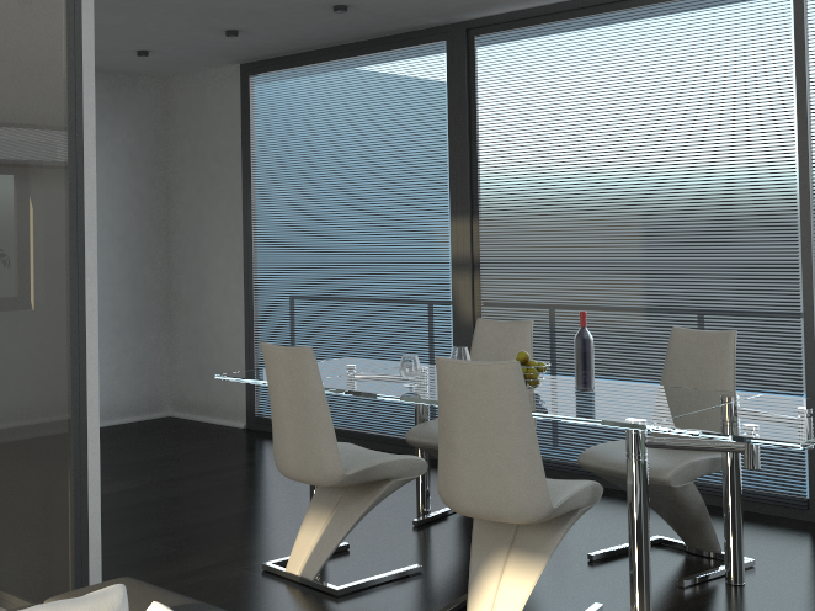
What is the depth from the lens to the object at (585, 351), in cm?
451.4
